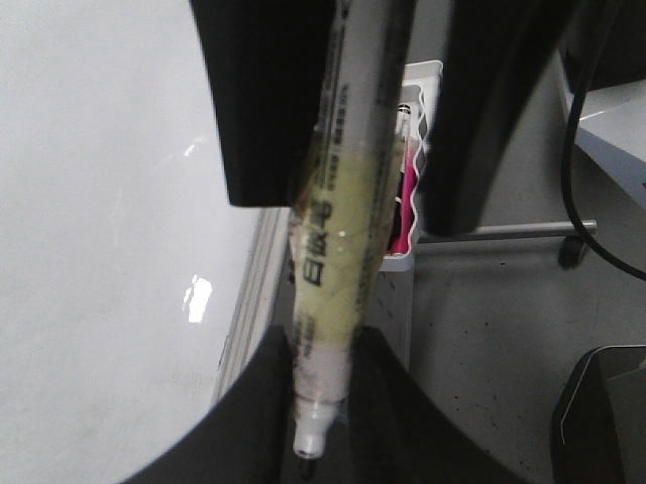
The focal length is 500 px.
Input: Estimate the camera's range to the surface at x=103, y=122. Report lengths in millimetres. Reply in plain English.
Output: It's 257 millimetres away.
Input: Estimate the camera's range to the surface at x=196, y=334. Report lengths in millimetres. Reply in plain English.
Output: It's 238 millimetres away.
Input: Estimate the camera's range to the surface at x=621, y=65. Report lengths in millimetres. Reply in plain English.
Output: It's 338 millimetres away.
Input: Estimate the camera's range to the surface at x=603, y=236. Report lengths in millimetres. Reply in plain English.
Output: It's 1022 millimetres away.
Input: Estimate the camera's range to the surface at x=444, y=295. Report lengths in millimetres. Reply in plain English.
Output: It's 1080 millimetres away.
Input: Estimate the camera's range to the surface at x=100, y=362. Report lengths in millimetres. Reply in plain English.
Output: It's 217 millimetres away.
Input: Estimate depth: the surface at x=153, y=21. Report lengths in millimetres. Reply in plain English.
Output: That's 293 millimetres.
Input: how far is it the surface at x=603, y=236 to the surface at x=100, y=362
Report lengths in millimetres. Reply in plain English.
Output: Somewhere around 1044 millimetres.
